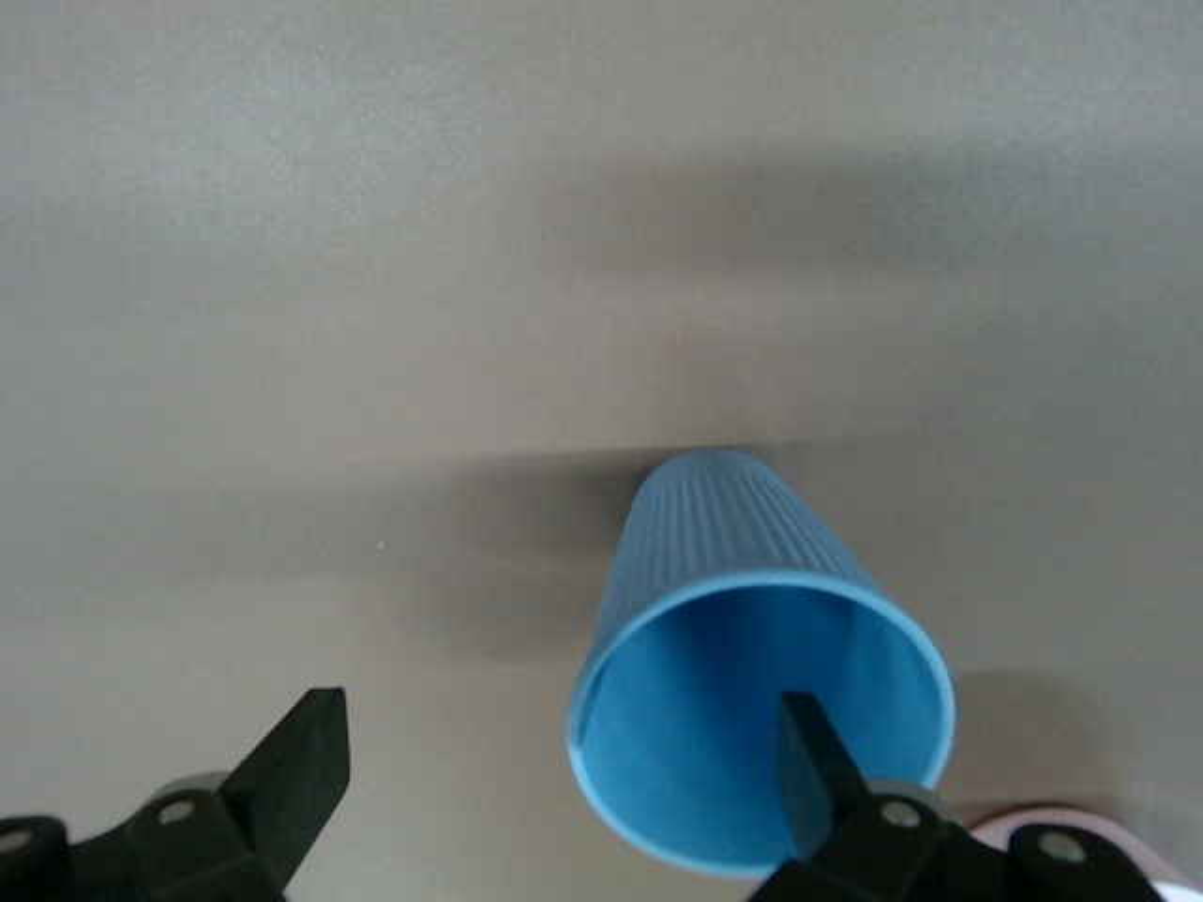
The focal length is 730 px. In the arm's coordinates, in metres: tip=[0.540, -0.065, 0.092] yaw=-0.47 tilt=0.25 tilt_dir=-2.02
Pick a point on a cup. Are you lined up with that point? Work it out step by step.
Cup: pixel (649, 722)
Going straight down, the gripper lands at: (575, 547)
Gap right in the image ~ 0.021 m
Gap up in the image ~ -0.017 m
Image right, in the arm's axes = (cos(yaw), sin(yaw)) = (cos(-0.47), sin(-0.47)) = (0.892, -0.453)
Image up, in the arm's axes = (-sin(yaw), cos(yaw)) = (0.453, 0.892)
Move = gap right * image right + gap up * image up = 0.021 * (0.892, -0.453) + (-0.017) * (0.453, 0.892) = (0.011, -0.025) m
New position = tip + move = (0.540, -0.065) + (0.011, -0.025) = (0.551, -0.090) m
Distance to move = sqrt(0.011**2 + (-0.025)**2) = 0.027 m
Lined up (within 0.02 m)? 0.027 >= 0.02, so no
